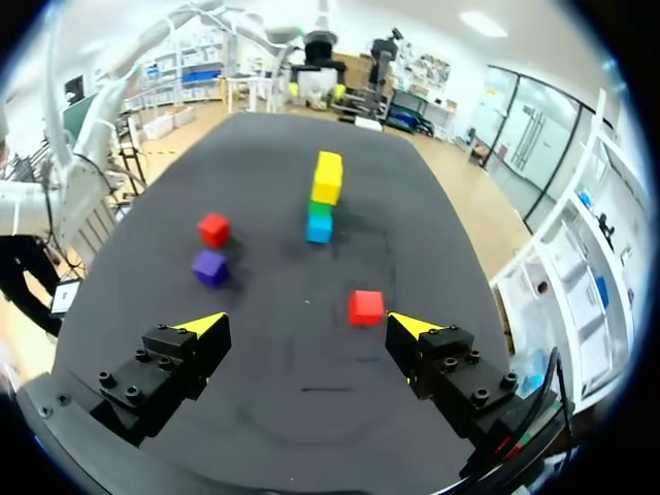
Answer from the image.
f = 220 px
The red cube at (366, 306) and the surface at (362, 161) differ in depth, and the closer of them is the red cube at (366, 306).
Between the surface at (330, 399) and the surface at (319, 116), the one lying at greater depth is the surface at (319, 116).
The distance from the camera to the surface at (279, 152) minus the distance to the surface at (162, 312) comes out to 28.6 cm.
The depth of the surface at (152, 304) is 20.3 cm.
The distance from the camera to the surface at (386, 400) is 17.6 cm.
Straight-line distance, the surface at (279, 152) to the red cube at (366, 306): 41.1 cm.
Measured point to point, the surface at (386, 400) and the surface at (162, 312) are 27.0 cm apart.
